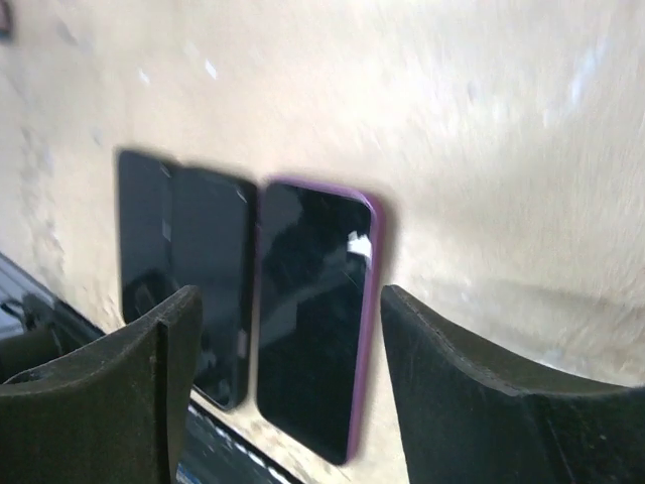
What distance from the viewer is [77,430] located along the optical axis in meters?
0.062

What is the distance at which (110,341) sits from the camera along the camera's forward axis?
0.304 ft

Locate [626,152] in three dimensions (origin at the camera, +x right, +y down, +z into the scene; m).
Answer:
(0.094, -0.028, 0.141)

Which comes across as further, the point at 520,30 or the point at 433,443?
the point at 520,30

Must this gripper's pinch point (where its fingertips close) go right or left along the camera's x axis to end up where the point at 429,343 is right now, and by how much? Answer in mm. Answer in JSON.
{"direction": "right", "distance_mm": 34}

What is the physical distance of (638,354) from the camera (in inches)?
5.80

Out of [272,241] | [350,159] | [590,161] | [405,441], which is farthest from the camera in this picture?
[272,241]

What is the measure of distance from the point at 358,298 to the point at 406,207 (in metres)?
0.047

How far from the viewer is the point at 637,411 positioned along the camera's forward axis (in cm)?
4.4

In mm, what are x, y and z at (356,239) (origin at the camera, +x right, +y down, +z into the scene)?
(15, -1, 197)

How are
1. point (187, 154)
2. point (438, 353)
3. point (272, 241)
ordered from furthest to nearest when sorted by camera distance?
point (187, 154) > point (272, 241) > point (438, 353)

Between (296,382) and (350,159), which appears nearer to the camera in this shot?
(350,159)

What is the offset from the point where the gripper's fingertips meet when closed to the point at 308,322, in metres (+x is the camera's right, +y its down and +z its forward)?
(0.003, 0.023, 0.075)

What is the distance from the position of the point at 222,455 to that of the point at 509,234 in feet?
0.816

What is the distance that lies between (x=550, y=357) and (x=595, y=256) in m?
0.040

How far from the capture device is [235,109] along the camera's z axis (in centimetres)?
24.2

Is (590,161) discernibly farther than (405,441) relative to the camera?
Yes

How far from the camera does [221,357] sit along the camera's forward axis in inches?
10.61

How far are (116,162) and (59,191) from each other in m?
0.137

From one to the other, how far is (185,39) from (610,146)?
22.6cm

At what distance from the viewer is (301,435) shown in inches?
9.54

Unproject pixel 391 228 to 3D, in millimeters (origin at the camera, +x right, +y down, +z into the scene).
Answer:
(30, -6, 194)

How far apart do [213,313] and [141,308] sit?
0.091m

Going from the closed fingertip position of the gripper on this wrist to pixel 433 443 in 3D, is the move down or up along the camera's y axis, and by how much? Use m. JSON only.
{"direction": "down", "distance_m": 0.026}

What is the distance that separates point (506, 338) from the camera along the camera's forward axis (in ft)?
0.565

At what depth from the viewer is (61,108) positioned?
0.374 m

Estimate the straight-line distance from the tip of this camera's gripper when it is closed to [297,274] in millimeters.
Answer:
74
